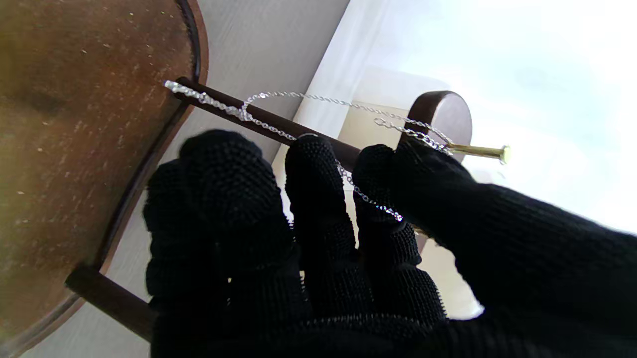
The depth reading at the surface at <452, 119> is 6 inches.
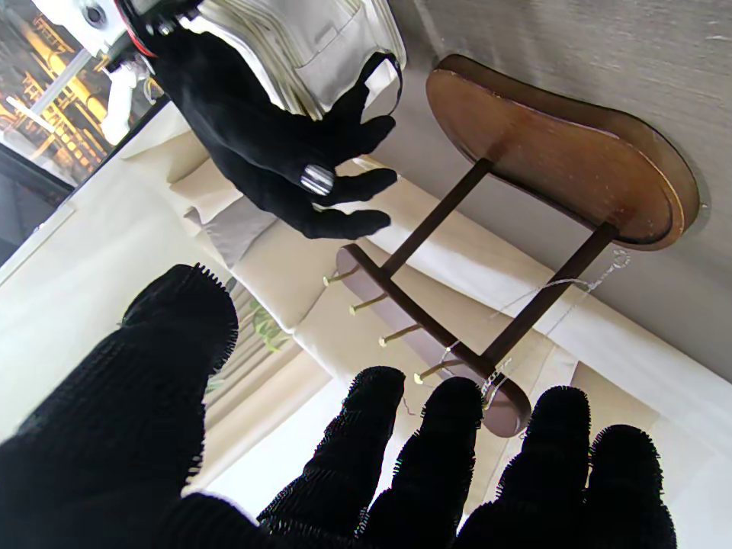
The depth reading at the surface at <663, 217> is 10 inches.
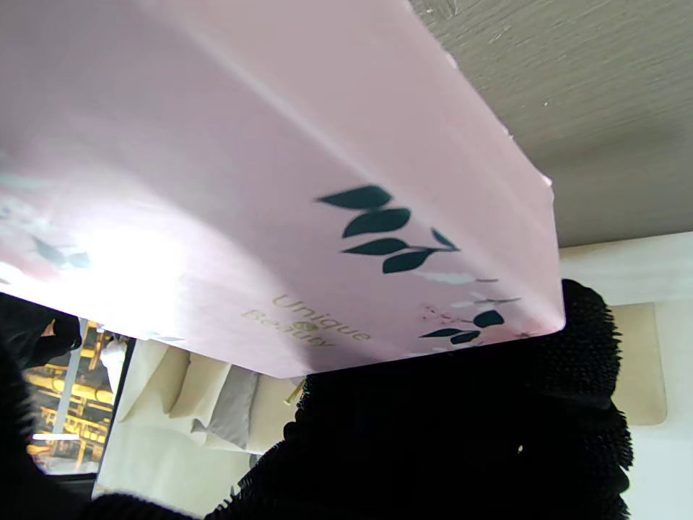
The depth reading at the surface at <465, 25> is 7 inches.
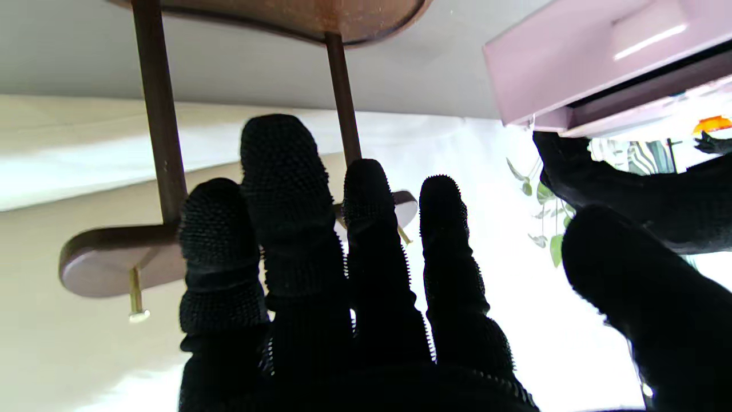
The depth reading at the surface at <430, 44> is 13 inches.
